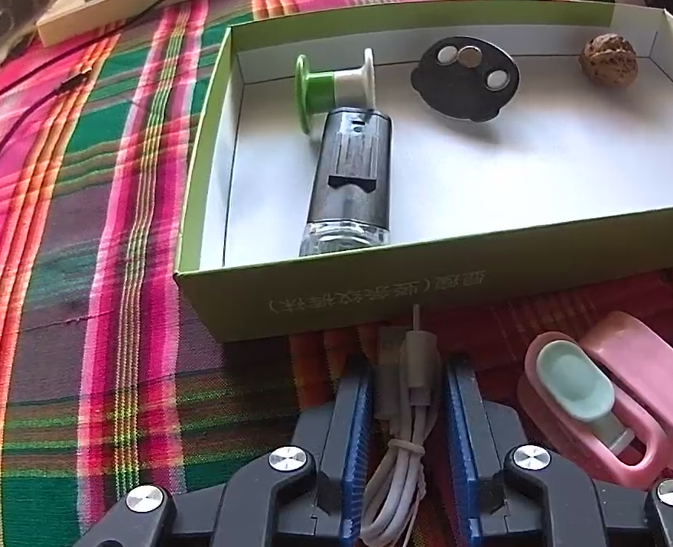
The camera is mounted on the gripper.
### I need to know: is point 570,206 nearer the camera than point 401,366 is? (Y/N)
N

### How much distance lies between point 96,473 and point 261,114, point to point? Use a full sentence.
A straight line from point 96,473 to point 261,114 would be 6.4 in long.

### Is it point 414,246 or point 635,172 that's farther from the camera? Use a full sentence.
For point 414,246 versus point 635,172, the deeper object is point 635,172.

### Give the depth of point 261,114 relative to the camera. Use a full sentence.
Relative to the camera, point 261,114 sits at a depth of 8.1 in.

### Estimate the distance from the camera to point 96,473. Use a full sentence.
The image puts point 96,473 at a depth of 4.8 in.

